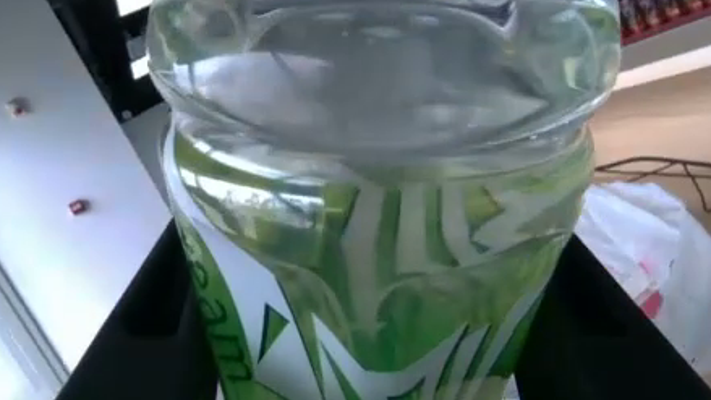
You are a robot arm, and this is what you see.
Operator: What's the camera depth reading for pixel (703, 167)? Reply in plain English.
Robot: Roughly 710 mm from the viewpoint.
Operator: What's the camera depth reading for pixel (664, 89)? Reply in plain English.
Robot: Roughly 709 mm from the viewpoint.
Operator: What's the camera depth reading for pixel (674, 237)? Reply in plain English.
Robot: Roughly 404 mm from the viewpoint.
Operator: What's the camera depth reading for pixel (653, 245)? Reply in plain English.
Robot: Roughly 428 mm from the viewpoint.
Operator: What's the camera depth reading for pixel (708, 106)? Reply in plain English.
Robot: Roughly 672 mm from the viewpoint.
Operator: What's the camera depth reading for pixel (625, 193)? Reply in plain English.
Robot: Roughly 456 mm from the viewpoint.
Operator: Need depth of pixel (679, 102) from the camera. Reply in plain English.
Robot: Around 703 mm.
